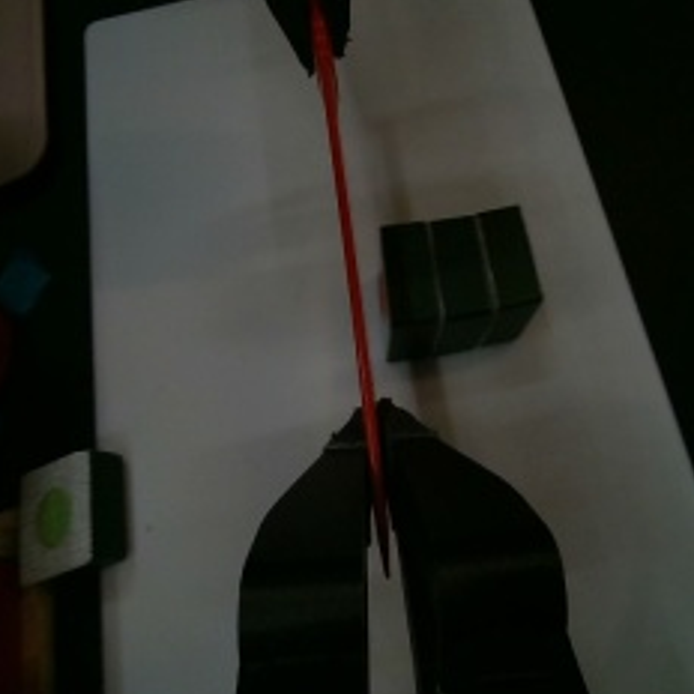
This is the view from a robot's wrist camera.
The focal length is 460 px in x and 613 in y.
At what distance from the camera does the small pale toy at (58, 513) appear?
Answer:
187 mm
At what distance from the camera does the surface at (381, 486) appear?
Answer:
110 mm
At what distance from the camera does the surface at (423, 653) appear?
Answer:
101 mm
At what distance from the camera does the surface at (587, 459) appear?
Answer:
197 mm
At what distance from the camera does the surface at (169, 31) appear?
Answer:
279 mm
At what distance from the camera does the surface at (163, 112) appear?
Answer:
263 mm
